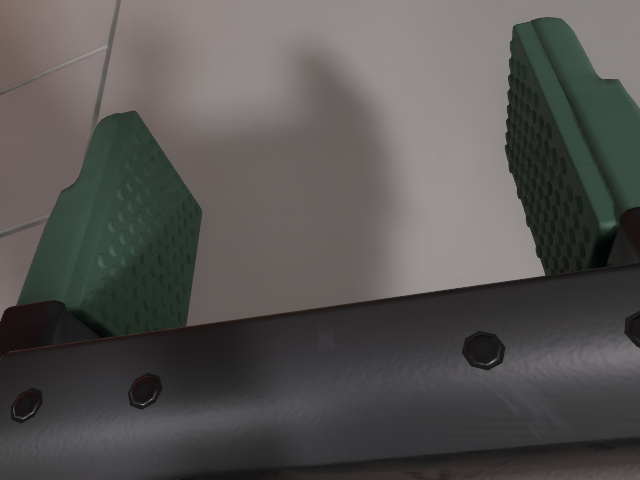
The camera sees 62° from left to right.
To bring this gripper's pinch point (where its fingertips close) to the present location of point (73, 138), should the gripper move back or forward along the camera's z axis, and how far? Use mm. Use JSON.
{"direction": "forward", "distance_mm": 197}

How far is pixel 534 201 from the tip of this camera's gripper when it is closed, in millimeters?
49

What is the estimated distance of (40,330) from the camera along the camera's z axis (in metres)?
0.087

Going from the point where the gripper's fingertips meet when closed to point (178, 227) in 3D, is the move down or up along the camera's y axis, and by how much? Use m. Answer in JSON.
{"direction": "down", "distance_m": 0.023}

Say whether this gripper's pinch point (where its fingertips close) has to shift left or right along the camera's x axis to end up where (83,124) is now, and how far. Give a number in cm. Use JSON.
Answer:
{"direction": "left", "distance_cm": 15.0}

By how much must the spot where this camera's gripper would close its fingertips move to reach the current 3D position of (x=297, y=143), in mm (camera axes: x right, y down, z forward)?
(-13, -20, 125)

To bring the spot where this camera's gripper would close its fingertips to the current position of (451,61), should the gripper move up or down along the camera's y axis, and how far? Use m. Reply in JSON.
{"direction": "up", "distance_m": 0.057}

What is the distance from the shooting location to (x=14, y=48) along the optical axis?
42.4cm

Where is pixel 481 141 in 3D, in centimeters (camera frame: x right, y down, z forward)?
(6.6, -4.0, 21.6)

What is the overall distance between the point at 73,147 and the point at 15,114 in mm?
84

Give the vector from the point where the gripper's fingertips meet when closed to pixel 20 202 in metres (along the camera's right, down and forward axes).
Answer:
(-0.179, 0.004, 0.183)

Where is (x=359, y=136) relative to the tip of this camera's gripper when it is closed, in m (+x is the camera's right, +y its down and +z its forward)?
(0.015, -0.021, 0.113)

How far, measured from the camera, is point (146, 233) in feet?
0.384

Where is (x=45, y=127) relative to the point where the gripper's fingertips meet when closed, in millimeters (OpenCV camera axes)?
(-181, -47, 216)

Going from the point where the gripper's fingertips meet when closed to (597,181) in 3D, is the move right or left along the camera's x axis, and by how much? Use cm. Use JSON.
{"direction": "right", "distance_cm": 3.9}

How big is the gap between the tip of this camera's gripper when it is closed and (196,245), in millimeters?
47

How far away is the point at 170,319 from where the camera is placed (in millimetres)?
120

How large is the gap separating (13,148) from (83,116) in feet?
0.179

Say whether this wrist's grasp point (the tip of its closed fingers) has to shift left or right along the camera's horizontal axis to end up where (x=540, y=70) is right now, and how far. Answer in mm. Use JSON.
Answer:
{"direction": "right", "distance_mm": 37}

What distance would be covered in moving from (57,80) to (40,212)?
0.123m
